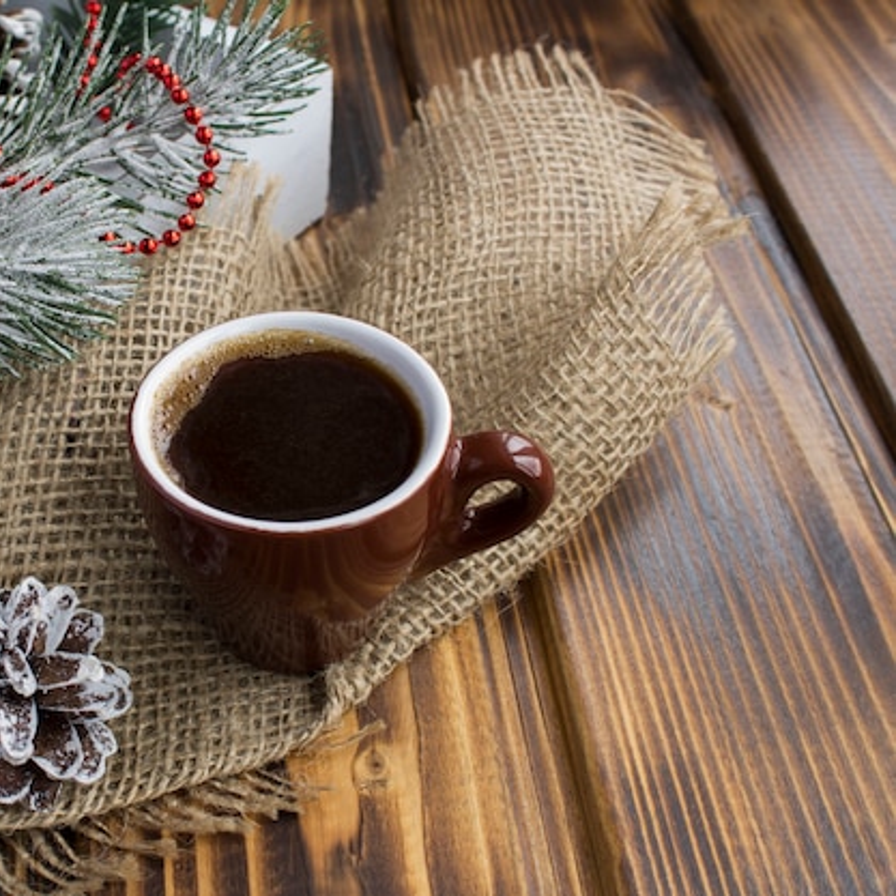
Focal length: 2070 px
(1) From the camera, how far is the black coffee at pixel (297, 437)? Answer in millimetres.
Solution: Approximately 437 mm.
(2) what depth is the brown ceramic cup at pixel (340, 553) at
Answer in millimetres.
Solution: Approximately 417 mm.
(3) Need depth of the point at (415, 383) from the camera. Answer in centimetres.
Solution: Approximately 44.1 cm.
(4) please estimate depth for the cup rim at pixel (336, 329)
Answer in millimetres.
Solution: Approximately 454 mm.
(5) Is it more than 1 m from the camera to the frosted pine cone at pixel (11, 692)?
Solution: No.
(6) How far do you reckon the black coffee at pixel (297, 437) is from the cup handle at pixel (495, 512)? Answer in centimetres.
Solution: Approximately 4.6 cm.
